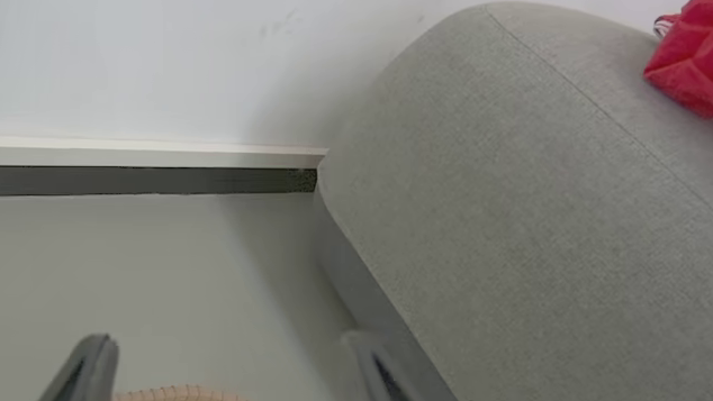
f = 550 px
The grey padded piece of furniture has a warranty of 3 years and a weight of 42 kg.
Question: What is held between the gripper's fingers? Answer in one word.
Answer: nothing

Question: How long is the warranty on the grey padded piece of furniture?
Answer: Its warranty is 3 years.

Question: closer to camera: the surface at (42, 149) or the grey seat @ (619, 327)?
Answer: The grey seat @ (619, 327) is nearer.

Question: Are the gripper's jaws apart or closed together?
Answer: apart

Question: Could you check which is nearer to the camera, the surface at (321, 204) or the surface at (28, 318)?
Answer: The surface at (28, 318) sits closer.

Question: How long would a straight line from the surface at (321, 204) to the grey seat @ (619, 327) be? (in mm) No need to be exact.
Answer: They're about 304 millimeters apart.

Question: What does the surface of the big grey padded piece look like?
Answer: It is covered in a finely woven fabric with a thin seam running across it.

